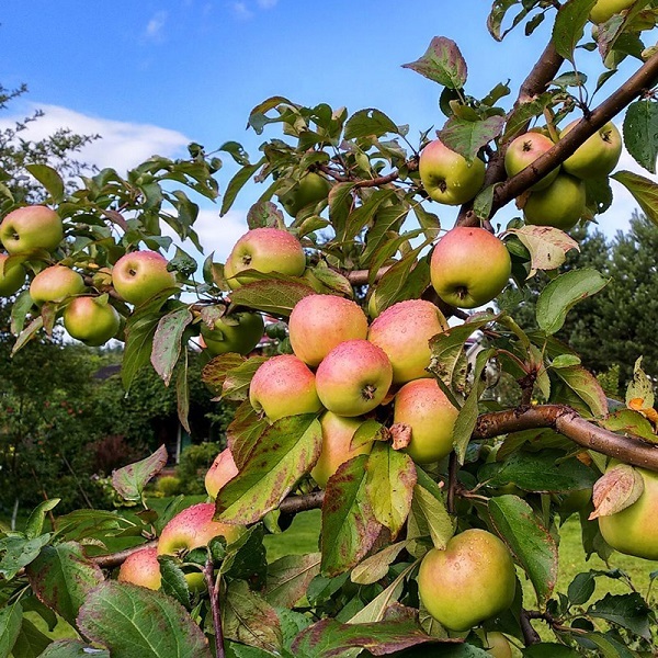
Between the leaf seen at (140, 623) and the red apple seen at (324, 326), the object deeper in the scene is the red apple.
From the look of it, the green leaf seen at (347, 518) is 775 mm from the camera.
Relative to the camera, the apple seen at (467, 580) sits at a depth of 783 mm.
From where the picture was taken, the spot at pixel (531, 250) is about 893 mm away.
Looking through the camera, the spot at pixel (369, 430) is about 787 mm away.
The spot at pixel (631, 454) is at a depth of 755 mm.
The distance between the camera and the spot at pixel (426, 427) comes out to 784 mm.
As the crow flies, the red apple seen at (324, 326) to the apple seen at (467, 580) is 229 mm.
